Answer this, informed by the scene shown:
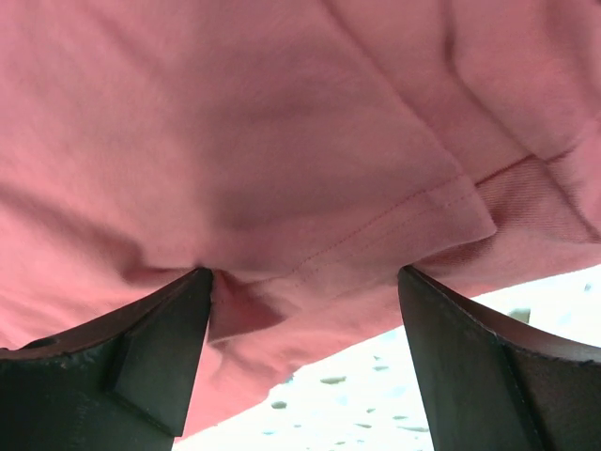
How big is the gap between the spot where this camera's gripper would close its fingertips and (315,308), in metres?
0.015

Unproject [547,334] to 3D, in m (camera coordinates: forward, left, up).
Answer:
(0.082, -0.054, -0.023)

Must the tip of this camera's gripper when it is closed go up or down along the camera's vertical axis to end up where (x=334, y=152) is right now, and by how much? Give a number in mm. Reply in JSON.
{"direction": "up", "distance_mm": 41}

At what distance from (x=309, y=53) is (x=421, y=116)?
0.035m

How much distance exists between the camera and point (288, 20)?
0.086 m

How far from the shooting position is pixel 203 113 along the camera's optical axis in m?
0.103

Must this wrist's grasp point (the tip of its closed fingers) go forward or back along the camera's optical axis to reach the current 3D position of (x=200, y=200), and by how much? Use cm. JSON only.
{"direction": "back", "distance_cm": 2.6}

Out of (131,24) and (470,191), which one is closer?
(131,24)

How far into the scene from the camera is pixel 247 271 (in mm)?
141

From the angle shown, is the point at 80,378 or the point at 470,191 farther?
the point at 470,191

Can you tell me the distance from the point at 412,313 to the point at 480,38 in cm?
8.6

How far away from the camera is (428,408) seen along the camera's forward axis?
0.113 meters

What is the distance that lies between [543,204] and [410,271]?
47 millimetres

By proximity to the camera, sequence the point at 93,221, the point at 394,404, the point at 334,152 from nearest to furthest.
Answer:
the point at 334,152 < the point at 93,221 < the point at 394,404

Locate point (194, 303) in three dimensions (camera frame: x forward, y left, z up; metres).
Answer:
(0.126, 0.039, -0.025)

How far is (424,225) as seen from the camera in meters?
0.122

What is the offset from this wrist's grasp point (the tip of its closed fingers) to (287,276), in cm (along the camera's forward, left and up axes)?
(-0.7, 0.6, 0.1)

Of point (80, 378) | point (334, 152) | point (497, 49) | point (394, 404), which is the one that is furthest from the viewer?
point (394, 404)

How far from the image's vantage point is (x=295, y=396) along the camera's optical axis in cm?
24.5

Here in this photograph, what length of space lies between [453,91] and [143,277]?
0.128 m

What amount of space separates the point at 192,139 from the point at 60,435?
0.078m

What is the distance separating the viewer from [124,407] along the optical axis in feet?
0.258

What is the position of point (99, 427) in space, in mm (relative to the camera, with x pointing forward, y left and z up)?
(71, 41, -38)

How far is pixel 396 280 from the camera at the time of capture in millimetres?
143

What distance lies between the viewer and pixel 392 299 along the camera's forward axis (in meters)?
0.151

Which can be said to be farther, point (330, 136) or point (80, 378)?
point (330, 136)

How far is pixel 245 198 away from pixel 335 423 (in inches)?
8.76
